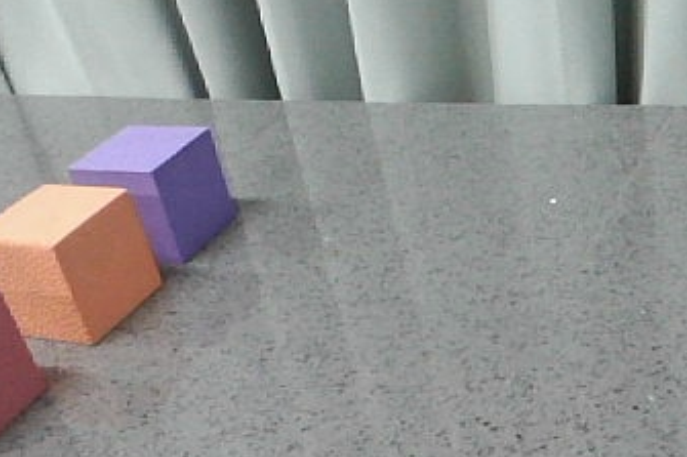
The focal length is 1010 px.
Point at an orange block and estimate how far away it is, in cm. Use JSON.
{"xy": [66, 257], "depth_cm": 50.2}
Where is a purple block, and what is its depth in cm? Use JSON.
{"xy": [167, 164], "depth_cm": 56.3}
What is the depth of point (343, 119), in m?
0.730
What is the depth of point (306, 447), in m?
0.429
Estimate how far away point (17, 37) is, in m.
0.902
